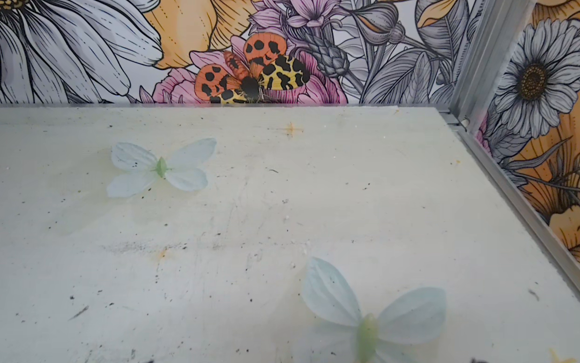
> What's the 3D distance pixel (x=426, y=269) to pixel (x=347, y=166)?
roughly 5.1 in
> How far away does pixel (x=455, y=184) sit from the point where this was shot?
About 12.1 in.
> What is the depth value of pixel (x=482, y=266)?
It's roughly 9.3 in from the lens.
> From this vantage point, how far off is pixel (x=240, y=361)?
It's about 7.3 in away.
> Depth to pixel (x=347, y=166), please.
Maybe 12.8 in.
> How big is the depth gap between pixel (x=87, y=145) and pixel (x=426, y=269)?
I'd say 4.4 in.
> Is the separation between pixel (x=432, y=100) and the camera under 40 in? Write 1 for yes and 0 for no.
1
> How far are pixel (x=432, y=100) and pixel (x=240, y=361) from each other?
It comes to 17.1 in.
